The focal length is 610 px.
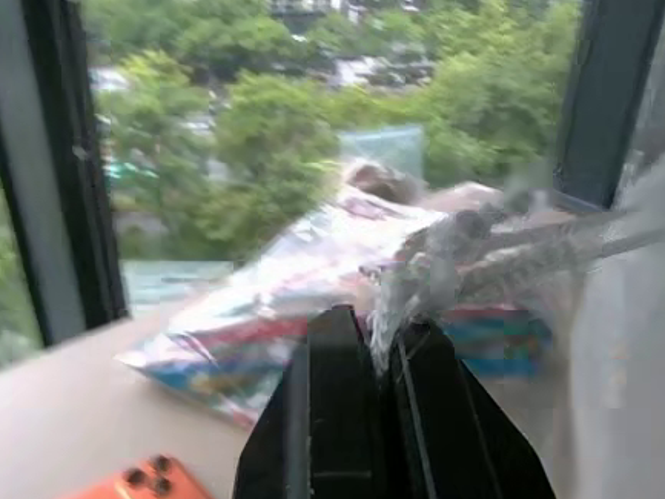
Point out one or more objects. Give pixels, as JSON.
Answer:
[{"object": "cord", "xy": [490, 247]}]

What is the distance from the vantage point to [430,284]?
0.091 metres

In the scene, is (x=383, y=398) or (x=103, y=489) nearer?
(x=383, y=398)

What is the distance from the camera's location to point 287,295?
452mm

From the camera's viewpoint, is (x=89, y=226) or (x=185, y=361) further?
(x=89, y=226)

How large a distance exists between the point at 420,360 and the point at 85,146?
0.764 m

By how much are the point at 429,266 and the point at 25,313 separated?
3.166 feet

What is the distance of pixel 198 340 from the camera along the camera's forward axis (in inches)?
16.92

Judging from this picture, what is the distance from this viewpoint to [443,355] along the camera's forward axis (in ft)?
0.256

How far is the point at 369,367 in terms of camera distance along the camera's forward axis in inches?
2.99

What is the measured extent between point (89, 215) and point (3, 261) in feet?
0.619

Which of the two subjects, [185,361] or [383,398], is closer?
[383,398]

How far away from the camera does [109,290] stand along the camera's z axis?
2.831 feet

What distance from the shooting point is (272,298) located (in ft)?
1.476

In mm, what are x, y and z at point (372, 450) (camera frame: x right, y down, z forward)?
(4, 22, 64)

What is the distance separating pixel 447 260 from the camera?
3.75 inches

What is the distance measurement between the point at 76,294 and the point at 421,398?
34.91 inches

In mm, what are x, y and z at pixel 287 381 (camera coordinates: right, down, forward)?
(-6, 17, 75)
